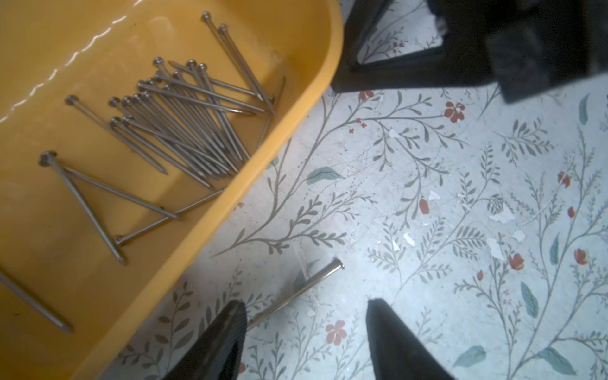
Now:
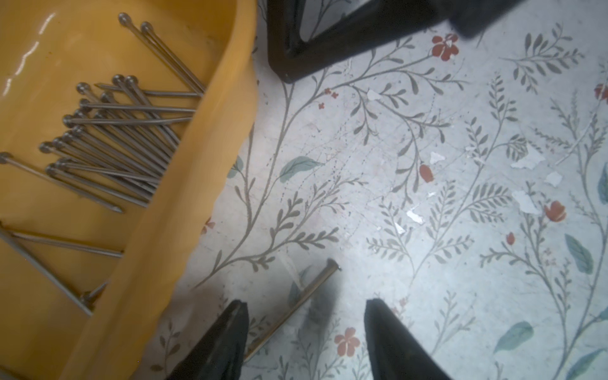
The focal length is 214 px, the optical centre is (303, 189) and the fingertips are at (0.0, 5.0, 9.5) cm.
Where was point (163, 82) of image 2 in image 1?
[226, 76]
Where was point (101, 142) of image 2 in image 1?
[162, 110]
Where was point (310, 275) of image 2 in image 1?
[316, 268]
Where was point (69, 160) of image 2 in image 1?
[132, 117]
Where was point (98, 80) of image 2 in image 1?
[171, 58]
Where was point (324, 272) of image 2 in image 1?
[328, 267]
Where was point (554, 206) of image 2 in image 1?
[516, 257]
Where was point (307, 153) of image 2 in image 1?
[332, 165]
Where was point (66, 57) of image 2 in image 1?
[146, 31]
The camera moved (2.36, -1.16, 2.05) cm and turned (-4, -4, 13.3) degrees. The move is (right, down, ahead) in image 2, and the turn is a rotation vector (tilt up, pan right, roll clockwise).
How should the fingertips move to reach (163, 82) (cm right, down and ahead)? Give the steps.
Match in image 1: (226, 76)
Lens distortion: small
With the camera's turn undone = (226, 76) rotated by (4, 4, -13.3) degrees = (214, 79)
Shift in x = 214 - 163 = 51 px
Pixels from centre = 214 - 303 = -89 px
Depth = (focal length · move right - pixels from centre · move ahead) / shift = (214 · 2.36 - (-89) · 2.05) / 51 = (505.04 - (-182.45)) / 51 = 687.49 / 51 = 13.5 cm
Right of the camera ≈ -8.9 cm
Down from the camera ≈ -6.4 cm
Offset = (right, down, depth) - fingertips = (-8.9, -6.4, 13.5) - (0.0, 5.0, 9.5) = (-8.9, -11.4, 4.0) cm
If I closed now, would that point be between the fingertips? no
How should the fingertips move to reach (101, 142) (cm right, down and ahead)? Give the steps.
Match in image 1: (162, 110)
Lens distortion: small
With the camera's turn undone = (162, 110) rotated by (4, 4, -13.3) degrees = (164, 129)
Shift in x = 164 - 101 = 63 px
Pixels from centre = 164 - 303 = -139 px
Depth = (focal length · move right - pixels from centre · move ahead) / shift = (214 · 2.36 - (-139) · 2.05) / 63 = (505.04 - (-284.95)) / 63 = 789.99 / 63 = 12.5 cm
Right of the camera ≈ -11.9 cm
Down from the camera ≈ -2.6 cm
Offset = (right, down, depth) - fingertips = (-11.9, -2.6, 12.5) - (0.0, 5.0, 9.5) = (-11.9, -7.6, 3.0) cm
If I closed now, would that point be between the fingertips? no
